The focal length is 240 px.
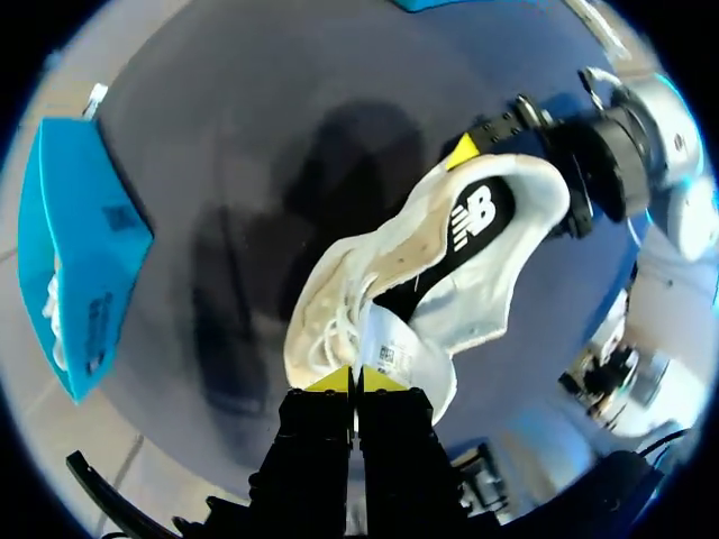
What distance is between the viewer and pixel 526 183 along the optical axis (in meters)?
0.133

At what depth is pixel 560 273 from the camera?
9.79 inches

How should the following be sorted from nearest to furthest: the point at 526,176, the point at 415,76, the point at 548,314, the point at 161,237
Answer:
1. the point at 526,176
2. the point at 415,76
3. the point at 161,237
4. the point at 548,314

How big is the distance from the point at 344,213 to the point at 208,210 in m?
0.142

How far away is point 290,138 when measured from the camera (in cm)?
19.0

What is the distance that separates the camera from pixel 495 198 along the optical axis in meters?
0.176

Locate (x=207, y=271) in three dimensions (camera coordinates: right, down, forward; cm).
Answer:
(-16.3, -0.4, 22.1)

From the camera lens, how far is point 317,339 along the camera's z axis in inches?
6.13

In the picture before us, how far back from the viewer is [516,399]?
0.314 metres

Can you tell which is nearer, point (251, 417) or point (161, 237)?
point (161, 237)

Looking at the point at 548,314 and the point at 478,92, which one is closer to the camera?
the point at 478,92

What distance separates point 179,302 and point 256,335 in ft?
0.362

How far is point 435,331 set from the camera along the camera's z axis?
0.598ft

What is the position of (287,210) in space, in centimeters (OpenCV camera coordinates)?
(-6.6, -6.1, 21.0)

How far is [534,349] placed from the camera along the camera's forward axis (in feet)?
0.929

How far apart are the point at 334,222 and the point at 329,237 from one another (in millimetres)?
14

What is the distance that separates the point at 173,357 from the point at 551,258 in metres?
0.544
